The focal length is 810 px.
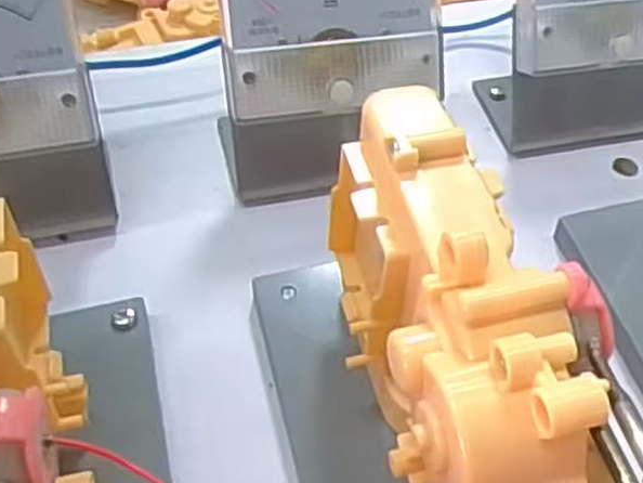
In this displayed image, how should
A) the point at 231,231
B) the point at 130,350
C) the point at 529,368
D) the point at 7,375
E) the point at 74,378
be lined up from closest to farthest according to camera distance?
the point at 529,368 < the point at 7,375 < the point at 74,378 < the point at 130,350 < the point at 231,231

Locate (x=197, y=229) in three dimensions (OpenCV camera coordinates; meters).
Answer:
(-0.038, -0.004, 0.250)

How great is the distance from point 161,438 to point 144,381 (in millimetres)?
16

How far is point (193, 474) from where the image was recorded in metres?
0.202

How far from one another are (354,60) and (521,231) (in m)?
0.075

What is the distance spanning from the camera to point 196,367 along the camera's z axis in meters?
0.221

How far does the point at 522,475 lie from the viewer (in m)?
0.133

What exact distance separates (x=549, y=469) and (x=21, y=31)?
0.169 m

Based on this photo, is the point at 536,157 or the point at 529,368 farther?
the point at 536,157

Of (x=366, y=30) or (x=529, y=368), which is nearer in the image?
(x=529, y=368)

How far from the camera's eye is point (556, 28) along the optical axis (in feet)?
0.819

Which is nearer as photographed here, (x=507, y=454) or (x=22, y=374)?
(x=507, y=454)

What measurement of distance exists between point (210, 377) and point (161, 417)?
1.7cm

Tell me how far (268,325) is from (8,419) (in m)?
0.099

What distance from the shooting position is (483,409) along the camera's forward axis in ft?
0.434

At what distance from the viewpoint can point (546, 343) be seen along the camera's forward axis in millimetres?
133

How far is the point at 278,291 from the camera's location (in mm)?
225

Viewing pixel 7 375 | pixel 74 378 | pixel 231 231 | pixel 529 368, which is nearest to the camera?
pixel 529 368

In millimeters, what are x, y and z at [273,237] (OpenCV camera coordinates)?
(-15, -1, 250)

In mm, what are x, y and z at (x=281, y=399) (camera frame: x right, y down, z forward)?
(-10, 40, 211)

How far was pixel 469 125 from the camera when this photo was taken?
0.279m

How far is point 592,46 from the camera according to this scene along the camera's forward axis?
9.93 inches
